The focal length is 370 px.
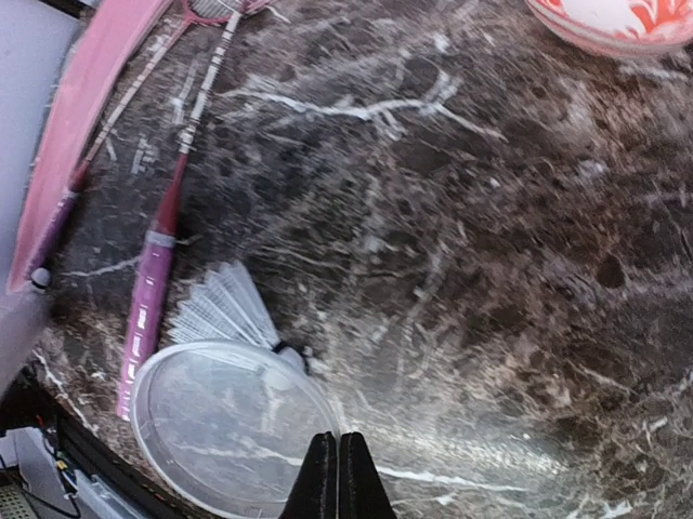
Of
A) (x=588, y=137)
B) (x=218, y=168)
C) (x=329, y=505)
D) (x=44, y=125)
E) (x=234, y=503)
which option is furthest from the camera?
(x=44, y=125)

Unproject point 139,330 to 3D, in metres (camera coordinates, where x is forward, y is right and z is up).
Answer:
(0.271, -0.161, -0.057)

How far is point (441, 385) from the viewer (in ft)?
0.614

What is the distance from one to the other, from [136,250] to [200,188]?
0.316 feet

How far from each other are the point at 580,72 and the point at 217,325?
26.0 centimetres

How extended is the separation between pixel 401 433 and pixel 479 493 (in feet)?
0.194

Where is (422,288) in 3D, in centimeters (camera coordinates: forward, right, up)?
(19.7, 4.7, -1.5)

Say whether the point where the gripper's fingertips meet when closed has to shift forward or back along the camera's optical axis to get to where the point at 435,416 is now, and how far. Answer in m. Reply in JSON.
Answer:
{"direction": "forward", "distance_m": 0.093}

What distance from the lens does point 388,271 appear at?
20.6cm

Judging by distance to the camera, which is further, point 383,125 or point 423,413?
point 383,125

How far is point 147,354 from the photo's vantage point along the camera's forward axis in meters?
0.276

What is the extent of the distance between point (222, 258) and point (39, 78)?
695mm

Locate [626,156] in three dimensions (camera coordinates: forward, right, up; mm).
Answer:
(151, 155, 56)

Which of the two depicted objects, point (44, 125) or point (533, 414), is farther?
point (44, 125)

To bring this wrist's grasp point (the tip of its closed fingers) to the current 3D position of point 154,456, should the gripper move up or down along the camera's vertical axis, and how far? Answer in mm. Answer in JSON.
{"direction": "down", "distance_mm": 18}

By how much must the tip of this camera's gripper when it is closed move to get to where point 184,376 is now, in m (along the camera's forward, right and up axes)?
(0.018, -0.050, 0.013)

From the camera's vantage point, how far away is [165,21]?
1.137 feet

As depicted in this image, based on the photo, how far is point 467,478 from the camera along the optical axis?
174 mm

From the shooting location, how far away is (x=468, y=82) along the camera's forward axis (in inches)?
7.62

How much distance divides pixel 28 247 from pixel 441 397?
591 millimetres

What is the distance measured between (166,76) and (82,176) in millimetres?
163

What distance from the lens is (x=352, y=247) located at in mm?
217

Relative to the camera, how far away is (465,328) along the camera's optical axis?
18.5 cm

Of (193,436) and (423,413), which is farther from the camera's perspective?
(423,413)

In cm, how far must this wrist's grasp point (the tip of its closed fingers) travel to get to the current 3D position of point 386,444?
12.0

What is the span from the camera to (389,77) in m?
0.216

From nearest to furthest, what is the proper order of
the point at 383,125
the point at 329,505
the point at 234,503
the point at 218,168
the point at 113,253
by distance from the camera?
the point at 329,505 → the point at 234,503 → the point at 383,125 → the point at 218,168 → the point at 113,253
